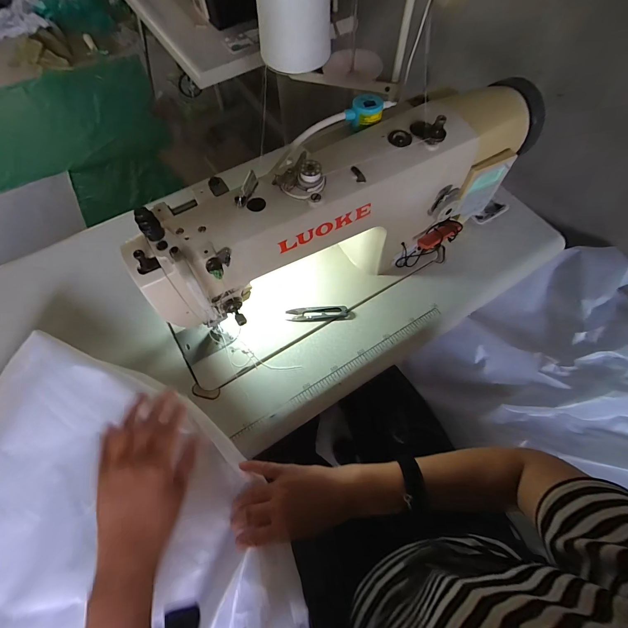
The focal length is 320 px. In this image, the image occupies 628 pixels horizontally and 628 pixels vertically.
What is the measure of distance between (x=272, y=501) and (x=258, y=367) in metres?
0.188

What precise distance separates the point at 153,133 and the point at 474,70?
189.1 cm

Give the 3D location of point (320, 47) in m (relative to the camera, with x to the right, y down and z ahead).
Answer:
(0.013, -0.554, 0.670)

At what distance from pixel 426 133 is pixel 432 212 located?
0.381 feet

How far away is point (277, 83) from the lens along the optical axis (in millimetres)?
1203

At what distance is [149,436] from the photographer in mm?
332

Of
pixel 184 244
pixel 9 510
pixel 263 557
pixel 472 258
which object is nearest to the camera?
pixel 184 244

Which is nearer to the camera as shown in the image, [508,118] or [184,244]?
[184,244]

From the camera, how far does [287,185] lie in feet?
1.180

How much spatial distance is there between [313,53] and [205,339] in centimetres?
62.7

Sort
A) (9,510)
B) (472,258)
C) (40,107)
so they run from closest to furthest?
(9,510), (472,258), (40,107)

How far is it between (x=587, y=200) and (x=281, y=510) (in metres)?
1.042

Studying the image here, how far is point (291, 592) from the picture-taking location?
35.9cm

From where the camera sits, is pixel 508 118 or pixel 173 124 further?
pixel 173 124

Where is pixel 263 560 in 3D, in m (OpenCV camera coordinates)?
(-0.058, 0.280, 0.367)

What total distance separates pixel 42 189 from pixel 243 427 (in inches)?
76.37

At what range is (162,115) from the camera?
2102 millimetres

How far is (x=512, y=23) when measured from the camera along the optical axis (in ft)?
2.359

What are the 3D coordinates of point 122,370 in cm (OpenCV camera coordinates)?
(-27.3, 8.1, 45.8)

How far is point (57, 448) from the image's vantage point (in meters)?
0.426

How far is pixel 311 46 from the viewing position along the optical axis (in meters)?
0.660

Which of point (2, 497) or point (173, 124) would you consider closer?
point (2, 497)

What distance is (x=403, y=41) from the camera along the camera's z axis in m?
0.630
